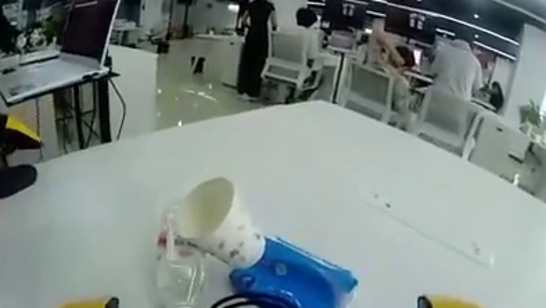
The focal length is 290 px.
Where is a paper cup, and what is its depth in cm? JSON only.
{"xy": [214, 222], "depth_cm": 25.9}
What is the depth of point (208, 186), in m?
0.29
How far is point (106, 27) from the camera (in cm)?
54.3
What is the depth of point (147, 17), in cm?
508.3
